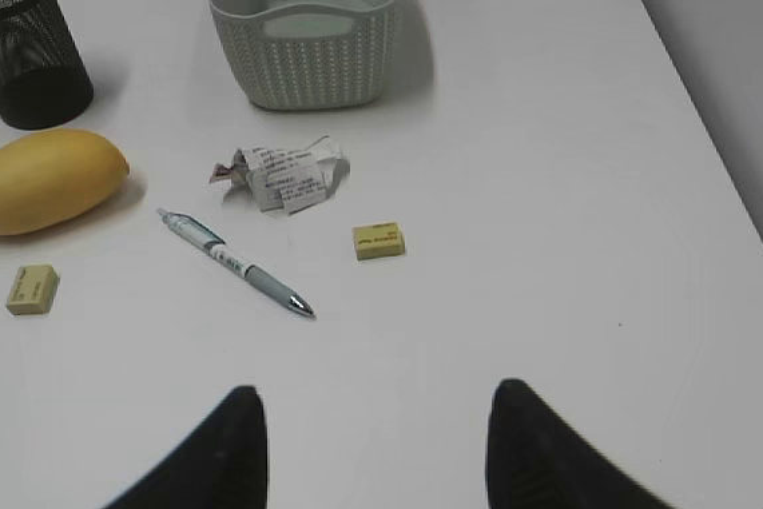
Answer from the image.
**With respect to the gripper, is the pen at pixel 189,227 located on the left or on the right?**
left

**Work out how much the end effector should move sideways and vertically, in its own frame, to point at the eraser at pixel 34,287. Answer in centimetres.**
21.5 centimetres to the left, 9.6 centimetres down

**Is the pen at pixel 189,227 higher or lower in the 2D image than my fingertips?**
higher

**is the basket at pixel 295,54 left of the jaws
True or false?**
true

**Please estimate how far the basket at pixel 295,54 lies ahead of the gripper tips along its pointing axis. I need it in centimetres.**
42.0 centimetres

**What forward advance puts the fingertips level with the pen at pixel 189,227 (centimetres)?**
33.7 centimetres

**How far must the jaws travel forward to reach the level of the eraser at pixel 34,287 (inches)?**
11.5 inches

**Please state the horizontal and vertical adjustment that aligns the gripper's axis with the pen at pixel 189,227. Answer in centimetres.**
12.5 centimetres to the left, 7.2 centimetres down

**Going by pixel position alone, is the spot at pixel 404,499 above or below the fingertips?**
below

